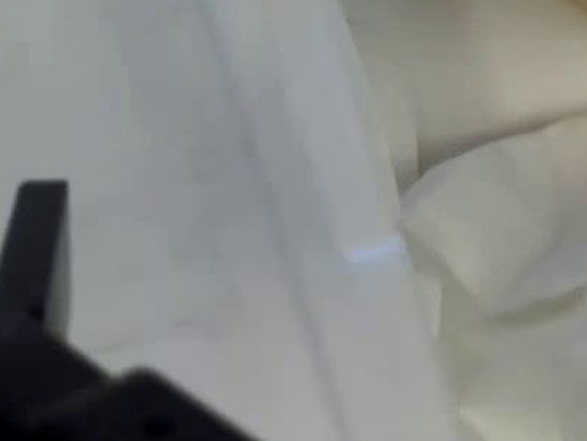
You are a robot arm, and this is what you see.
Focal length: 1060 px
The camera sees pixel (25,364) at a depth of 10.7 centimetres.
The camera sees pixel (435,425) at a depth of 21.2 centimetres.
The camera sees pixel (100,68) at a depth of 17.8 centimetres.
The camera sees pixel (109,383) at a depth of 9.9 centimetres.
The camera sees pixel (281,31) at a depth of 18.3 centimetres.
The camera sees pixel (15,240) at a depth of 13.4 centimetres.
